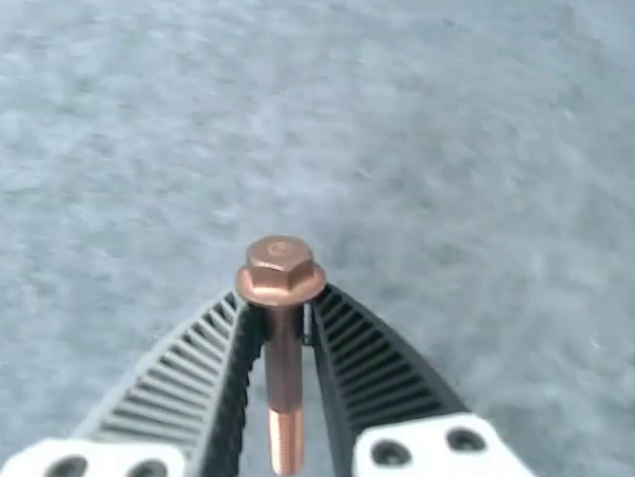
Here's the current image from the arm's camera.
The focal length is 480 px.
1. Can you tell how far the point at (24, 364) is from the camera, in cm? No need to be exact. Spell it out.
Sixteen centimetres.
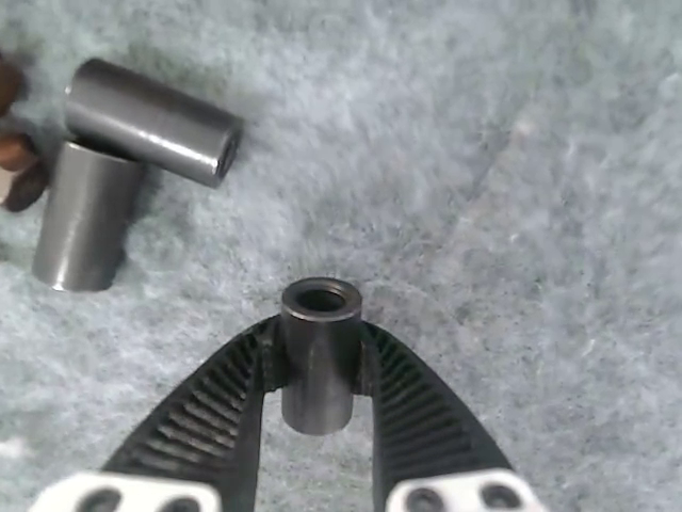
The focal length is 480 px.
2. Can you tell how far the sleeve at pixel (318, 378) is from the camera, in cm? No need to be exact. Spell it out.
Eleven centimetres.
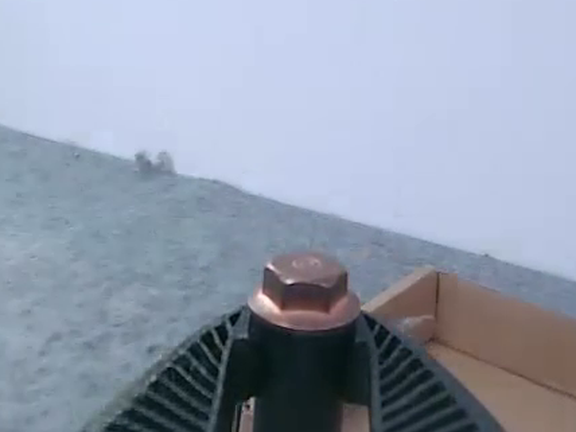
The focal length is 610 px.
3. Can you tell how far the black cylindrical sleeve at pixel (299, 405) is from the camera, in cm? No need to be exact. Spell it out.
Twelve centimetres.
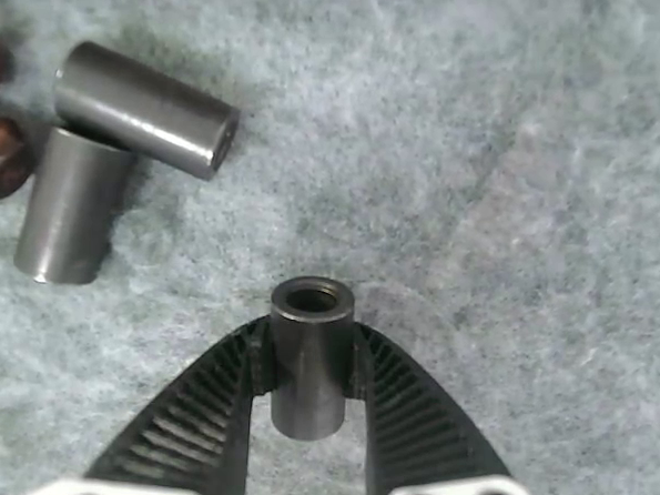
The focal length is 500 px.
4. Can you tell how far the point at (125, 464) is from the camera, in cm? No need to be exact. Spell it out.
Eight centimetres.
